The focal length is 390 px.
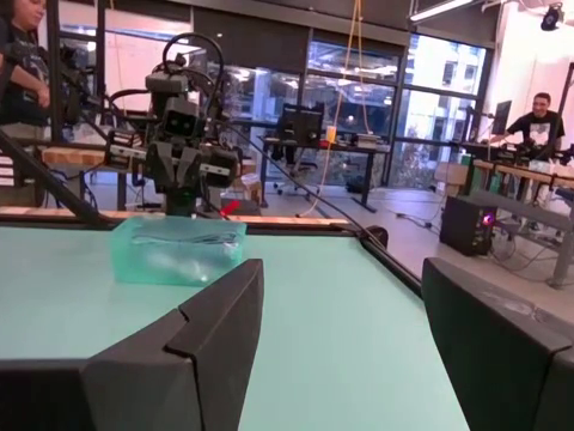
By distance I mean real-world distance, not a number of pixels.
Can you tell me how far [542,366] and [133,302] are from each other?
503 millimetres

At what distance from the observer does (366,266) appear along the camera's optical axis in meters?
0.68

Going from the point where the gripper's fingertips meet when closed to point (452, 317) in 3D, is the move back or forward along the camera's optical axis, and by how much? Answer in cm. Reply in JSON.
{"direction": "back", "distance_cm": 2.2}

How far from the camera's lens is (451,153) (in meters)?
4.80

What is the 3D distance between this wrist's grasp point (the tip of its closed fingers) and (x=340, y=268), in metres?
0.56

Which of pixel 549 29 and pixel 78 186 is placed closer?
pixel 78 186

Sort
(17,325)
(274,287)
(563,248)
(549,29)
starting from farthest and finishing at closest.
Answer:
(549,29) > (563,248) > (274,287) > (17,325)

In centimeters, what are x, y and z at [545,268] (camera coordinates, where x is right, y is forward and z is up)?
(208.9, 296.0, -43.0)

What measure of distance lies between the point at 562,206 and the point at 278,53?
10.342ft

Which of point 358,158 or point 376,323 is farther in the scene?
point 358,158

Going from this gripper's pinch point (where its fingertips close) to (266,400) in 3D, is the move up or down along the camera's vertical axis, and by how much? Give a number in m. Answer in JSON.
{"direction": "down", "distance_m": 0.148}

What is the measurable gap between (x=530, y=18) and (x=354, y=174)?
8.698ft

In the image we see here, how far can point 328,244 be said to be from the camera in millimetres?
768

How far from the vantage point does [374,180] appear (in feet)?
15.88

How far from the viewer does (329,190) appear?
4.48m

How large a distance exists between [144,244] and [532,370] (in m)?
0.52

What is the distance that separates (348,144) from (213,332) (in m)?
4.08

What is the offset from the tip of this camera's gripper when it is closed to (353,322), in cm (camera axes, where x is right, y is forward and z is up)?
(6.7, 38.6, -12.0)

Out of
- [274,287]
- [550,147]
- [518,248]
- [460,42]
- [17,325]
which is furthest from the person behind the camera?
[460,42]

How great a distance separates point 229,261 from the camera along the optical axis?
0.55 meters

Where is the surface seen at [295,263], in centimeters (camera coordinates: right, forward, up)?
(1.7, 66.0, -8.2)

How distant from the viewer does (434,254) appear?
3.07 m

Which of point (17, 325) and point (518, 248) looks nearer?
point (17, 325)

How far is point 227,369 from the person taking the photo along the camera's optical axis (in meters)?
0.07

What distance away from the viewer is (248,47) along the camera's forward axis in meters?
4.14

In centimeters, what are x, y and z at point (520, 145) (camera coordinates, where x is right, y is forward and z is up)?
(206.3, 324.8, 61.7)

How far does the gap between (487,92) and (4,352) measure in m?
5.25
